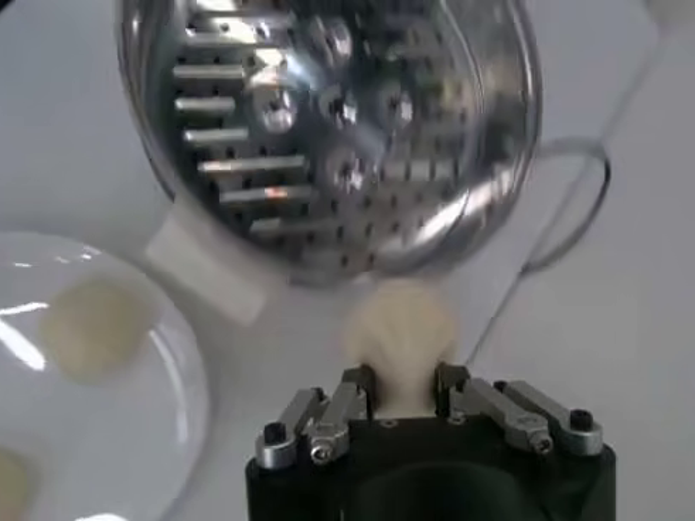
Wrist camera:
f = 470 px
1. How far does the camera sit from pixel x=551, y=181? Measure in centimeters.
63.6 centimeters
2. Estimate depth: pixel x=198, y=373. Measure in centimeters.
47.7 centimeters
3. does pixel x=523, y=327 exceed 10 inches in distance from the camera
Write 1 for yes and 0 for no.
1
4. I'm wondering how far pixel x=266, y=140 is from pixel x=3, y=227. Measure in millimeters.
266 millimeters
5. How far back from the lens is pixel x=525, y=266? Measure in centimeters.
62.6 centimeters
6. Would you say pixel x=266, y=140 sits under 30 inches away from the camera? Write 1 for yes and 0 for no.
1
